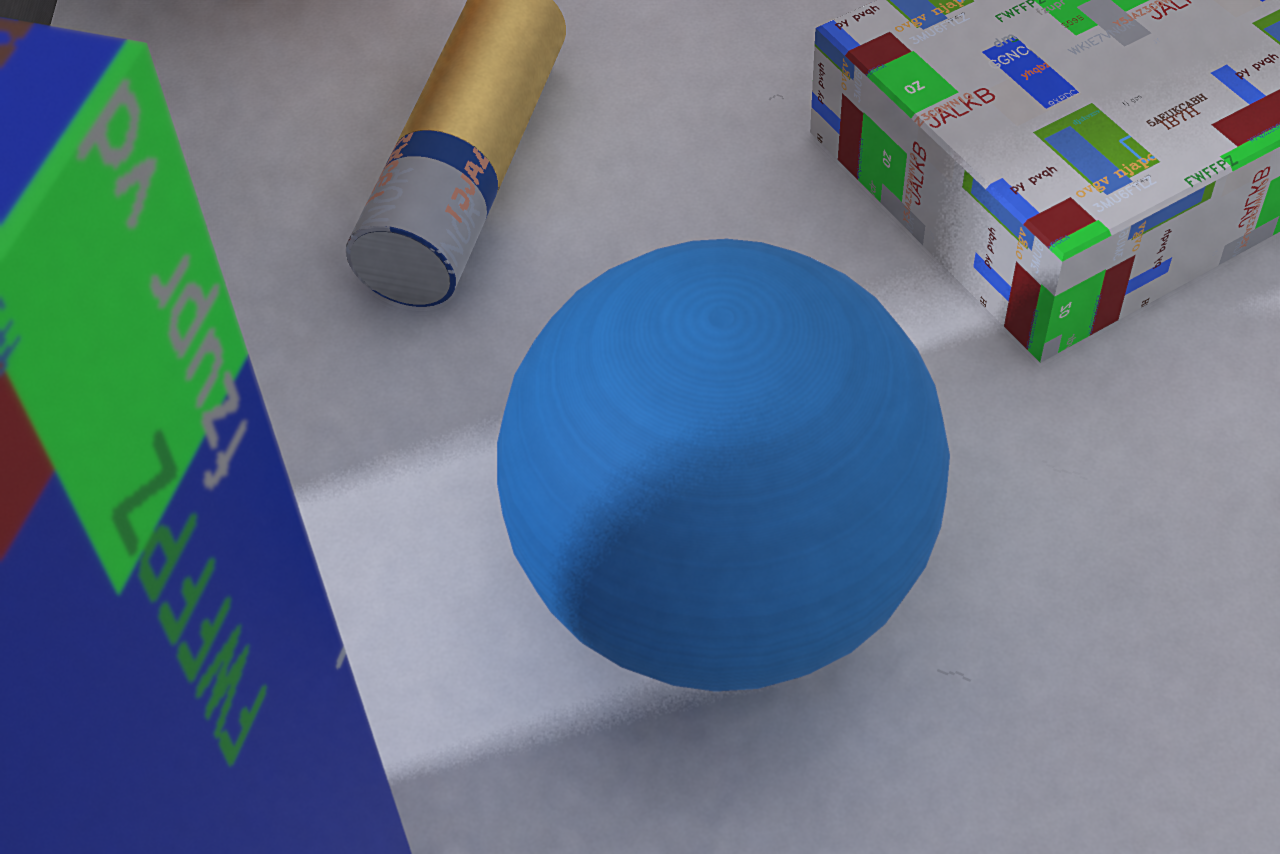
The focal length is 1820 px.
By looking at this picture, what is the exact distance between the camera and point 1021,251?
0.310 m

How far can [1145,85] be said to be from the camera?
324mm

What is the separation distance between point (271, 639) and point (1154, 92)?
216 mm

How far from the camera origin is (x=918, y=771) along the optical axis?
27.6 cm

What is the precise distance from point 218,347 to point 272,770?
4.9 centimetres

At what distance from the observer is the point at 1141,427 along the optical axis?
31.3 cm

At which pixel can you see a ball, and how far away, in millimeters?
(722,465), 237 millimeters

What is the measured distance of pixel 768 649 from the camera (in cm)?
24.9

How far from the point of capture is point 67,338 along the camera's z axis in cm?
11.9

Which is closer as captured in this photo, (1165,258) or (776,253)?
(776,253)

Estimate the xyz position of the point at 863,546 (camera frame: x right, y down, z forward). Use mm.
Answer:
(30, 16, 244)

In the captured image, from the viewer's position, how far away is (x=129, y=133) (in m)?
0.121

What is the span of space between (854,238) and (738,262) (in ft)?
0.308

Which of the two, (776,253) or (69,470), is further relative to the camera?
(776,253)

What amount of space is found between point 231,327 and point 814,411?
0.112m

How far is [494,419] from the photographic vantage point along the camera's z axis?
12.58 inches

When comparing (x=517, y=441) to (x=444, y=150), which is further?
(x=444, y=150)

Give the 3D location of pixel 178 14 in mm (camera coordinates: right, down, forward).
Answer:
(-99, -88, 389)
